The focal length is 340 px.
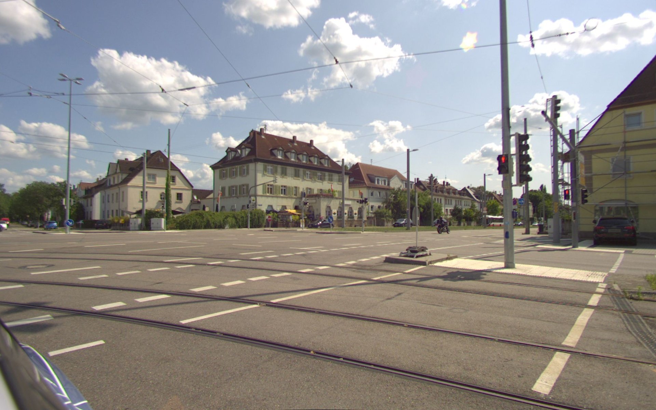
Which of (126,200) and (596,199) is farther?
(126,200)

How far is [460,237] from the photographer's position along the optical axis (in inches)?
1039

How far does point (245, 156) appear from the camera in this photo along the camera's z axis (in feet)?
179

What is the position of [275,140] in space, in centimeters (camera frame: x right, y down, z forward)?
(-857, -1101, 6155)

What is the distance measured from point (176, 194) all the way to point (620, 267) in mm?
61861

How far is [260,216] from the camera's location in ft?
153

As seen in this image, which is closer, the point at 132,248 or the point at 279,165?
the point at 132,248

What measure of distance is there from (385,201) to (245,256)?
6455 centimetres

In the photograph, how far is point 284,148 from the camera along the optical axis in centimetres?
6088

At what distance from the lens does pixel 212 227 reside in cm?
4207

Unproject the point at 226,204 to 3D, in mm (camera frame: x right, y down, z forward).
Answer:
(-16308, 118, 57320)

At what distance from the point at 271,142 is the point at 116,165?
32.1m

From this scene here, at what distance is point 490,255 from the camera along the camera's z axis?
43.5ft

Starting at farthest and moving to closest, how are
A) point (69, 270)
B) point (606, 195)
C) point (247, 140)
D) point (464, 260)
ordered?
point (247, 140) > point (606, 195) > point (464, 260) > point (69, 270)

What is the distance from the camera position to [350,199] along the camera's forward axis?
60940 mm

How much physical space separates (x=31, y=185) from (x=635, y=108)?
10528 centimetres

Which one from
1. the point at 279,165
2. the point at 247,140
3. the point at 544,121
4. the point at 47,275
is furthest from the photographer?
the point at 247,140

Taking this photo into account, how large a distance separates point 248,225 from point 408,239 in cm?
2722

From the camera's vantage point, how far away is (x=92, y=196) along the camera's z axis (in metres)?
76.3

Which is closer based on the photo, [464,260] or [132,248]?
[464,260]

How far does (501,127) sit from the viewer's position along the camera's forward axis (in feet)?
31.5

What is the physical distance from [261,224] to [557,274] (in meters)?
40.7

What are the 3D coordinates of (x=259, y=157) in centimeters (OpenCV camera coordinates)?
(-974, -692, 5248)
